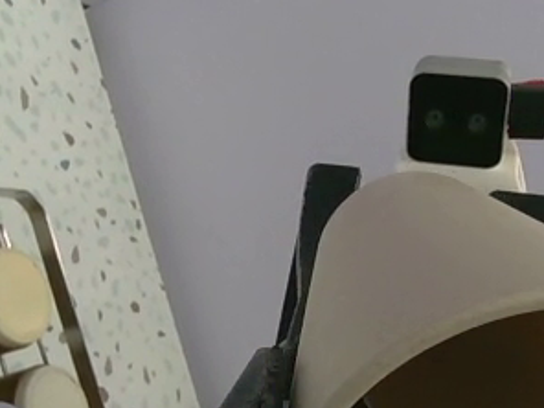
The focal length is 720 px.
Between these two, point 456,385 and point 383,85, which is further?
point 383,85

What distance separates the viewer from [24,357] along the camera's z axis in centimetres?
63.8

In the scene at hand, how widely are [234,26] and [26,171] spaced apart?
351mm

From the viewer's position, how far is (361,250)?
0.149 m

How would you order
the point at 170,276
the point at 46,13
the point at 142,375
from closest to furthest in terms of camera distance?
1. the point at 142,375
2. the point at 46,13
3. the point at 170,276

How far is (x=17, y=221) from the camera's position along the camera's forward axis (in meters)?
0.691

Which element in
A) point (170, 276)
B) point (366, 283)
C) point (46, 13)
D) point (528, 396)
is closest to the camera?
point (366, 283)

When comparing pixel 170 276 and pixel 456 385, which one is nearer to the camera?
pixel 456 385

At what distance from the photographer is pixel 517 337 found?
178 mm

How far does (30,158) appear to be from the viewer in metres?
0.743

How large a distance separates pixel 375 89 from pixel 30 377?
0.573 metres

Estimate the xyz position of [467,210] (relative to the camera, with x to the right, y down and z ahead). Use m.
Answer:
(0.044, 0.001, 0.157)

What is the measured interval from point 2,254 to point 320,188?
0.272m

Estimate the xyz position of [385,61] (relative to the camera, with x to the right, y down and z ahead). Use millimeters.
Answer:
(142, -176, 889)

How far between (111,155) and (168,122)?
3.91 inches

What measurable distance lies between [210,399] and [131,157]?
33.4 cm

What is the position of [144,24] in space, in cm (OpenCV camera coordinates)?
(-16.6, -23.6, 98.0)

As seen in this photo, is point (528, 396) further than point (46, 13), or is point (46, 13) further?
point (46, 13)

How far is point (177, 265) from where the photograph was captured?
95.9 cm

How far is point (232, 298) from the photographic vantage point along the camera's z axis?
3.085 feet

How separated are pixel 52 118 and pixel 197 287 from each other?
0.939ft

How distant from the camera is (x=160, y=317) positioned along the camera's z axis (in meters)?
0.896

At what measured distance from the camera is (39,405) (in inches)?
18.01
